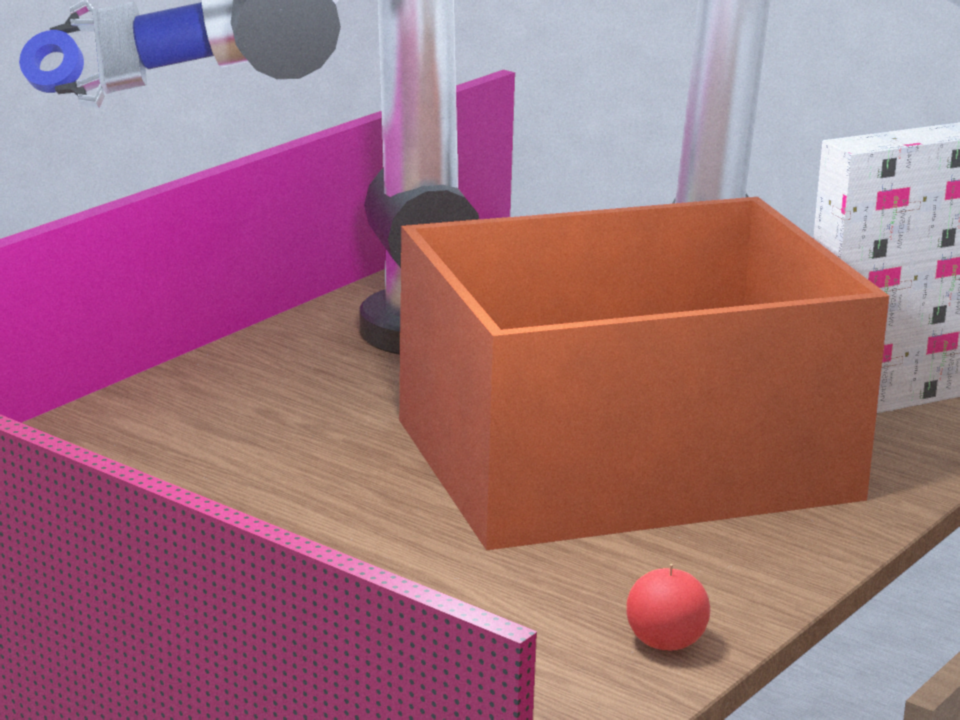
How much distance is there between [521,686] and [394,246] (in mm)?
962

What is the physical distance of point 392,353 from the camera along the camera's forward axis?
96.06 inches

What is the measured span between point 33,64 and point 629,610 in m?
0.892

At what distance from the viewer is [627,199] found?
483.9 cm

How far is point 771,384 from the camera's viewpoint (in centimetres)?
204.0

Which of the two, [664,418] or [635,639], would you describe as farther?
[664,418]

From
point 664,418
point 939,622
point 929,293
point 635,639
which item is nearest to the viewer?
point 635,639

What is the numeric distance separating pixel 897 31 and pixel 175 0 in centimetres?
158.4

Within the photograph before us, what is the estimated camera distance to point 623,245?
2.263 m

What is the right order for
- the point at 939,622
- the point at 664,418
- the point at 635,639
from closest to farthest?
1. the point at 635,639
2. the point at 664,418
3. the point at 939,622

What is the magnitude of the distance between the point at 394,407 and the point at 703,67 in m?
0.513

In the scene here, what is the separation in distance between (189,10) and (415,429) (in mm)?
495

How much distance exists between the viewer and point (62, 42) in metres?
2.246

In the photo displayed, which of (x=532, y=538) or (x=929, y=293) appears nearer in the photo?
(x=532, y=538)

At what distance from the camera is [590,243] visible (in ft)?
7.381

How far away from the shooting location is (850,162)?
2177mm

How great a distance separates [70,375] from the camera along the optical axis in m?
2.284

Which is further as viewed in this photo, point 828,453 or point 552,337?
point 828,453

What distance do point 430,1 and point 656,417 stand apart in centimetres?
56.8

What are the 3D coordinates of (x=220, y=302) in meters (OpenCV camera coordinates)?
(-0.298, -0.066, 2.450)

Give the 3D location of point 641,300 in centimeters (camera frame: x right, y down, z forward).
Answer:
(17.4, -6.4, 229.6)

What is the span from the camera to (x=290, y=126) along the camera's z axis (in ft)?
15.570

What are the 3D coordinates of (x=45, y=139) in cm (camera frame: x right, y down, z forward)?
(-96.6, -49.0, 473.9)
